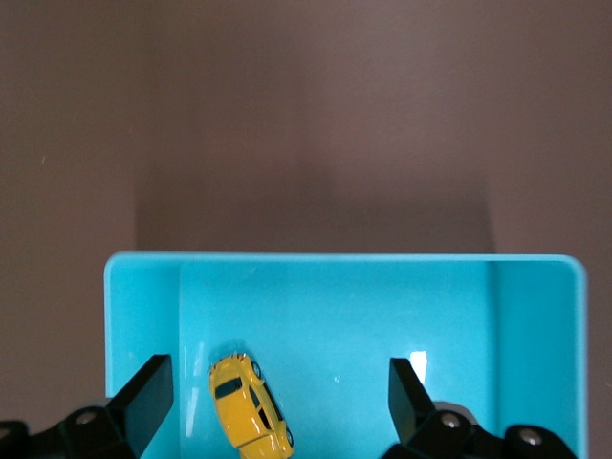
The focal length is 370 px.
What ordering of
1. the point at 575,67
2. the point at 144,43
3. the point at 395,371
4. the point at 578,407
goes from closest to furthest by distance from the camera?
the point at 395,371, the point at 578,407, the point at 575,67, the point at 144,43

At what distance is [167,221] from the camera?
0.357 metres

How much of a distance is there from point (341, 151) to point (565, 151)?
19.9 cm

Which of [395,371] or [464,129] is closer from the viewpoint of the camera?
[395,371]

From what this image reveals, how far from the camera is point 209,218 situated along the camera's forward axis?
353 mm

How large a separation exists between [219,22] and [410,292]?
312 mm

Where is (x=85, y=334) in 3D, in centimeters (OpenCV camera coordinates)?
(-22.1, 10.2, 36.4)

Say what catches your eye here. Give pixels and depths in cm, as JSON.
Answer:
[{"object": "bin", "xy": [535, 316], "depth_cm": 27.8}]

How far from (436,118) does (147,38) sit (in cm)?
28.7

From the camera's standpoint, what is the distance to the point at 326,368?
1.133 ft

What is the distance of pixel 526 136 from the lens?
0.329 m

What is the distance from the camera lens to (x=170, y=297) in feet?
1.117

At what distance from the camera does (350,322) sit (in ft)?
1.126

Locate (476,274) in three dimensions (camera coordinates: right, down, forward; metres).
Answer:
(0.152, 0.040, 0.333)

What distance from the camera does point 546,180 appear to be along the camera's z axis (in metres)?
0.328

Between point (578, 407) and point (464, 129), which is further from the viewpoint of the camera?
point (464, 129)

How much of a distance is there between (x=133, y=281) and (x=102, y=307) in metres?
0.113

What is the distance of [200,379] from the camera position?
35.5cm
